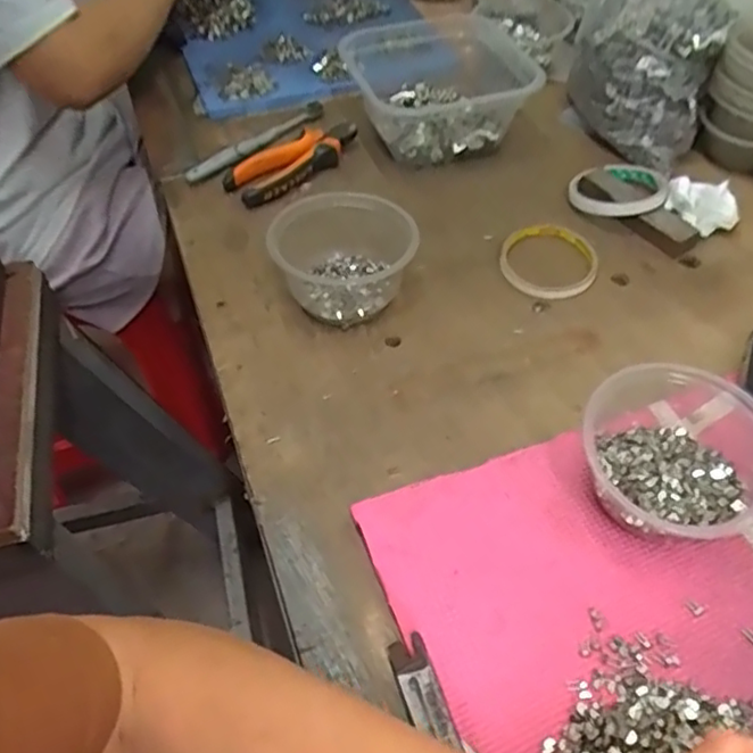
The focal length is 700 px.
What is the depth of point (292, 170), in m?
0.689
